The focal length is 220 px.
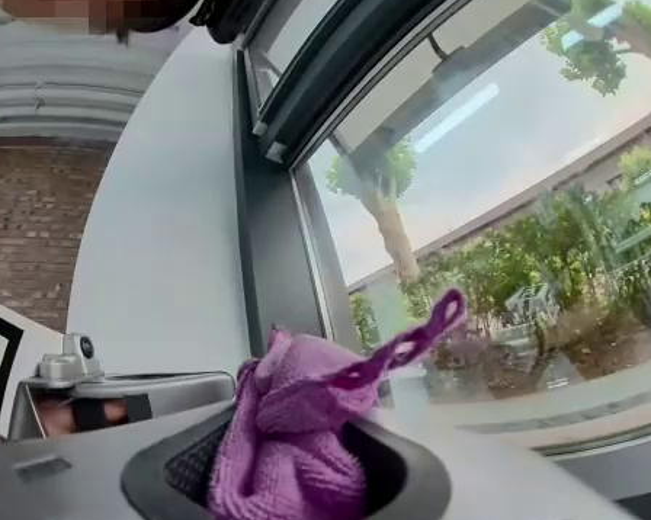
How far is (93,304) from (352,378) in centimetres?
31.3

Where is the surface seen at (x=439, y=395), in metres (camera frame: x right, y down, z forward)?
(0.147, 0.162, 0.231)

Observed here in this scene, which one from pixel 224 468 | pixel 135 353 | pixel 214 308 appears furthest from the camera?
pixel 214 308

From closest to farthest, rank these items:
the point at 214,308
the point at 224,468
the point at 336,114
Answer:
the point at 224,468 < the point at 214,308 < the point at 336,114

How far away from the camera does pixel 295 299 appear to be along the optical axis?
0.332m

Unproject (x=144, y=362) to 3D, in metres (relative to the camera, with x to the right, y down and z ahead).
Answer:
(-0.219, 0.121, 0.194)

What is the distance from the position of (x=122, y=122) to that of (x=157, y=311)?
6.502 ft

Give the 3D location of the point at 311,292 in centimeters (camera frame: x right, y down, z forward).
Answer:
(-2.2, 5.4, 36.2)

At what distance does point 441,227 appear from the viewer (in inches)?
10.46

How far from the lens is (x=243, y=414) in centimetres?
6.7

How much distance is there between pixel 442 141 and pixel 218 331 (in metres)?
0.400

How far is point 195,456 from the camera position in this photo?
0.047 m

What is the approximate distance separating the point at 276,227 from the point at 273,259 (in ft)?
0.223

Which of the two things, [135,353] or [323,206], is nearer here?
[135,353]

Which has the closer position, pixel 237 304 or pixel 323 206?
pixel 237 304

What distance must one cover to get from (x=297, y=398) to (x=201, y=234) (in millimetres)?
337

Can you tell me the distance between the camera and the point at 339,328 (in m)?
0.353

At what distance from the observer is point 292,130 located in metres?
0.426

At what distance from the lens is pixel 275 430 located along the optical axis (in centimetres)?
6.4

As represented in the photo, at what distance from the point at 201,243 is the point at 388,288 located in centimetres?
29.7

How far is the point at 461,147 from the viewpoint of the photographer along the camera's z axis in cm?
25.1

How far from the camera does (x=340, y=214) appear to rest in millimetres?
390
